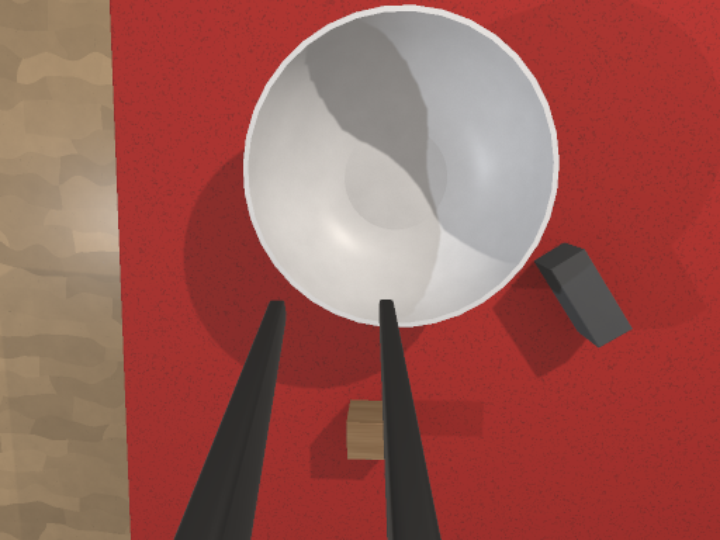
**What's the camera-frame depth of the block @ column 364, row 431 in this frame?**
0.317 m

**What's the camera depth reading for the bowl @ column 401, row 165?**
0.308 m

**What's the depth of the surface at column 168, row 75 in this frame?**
0.310 m

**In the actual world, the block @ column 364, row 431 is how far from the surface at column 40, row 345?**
1.141 m

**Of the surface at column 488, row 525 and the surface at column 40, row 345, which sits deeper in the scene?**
The surface at column 40, row 345

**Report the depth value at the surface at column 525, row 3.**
0.287 m

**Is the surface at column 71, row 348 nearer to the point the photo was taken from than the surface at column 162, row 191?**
No

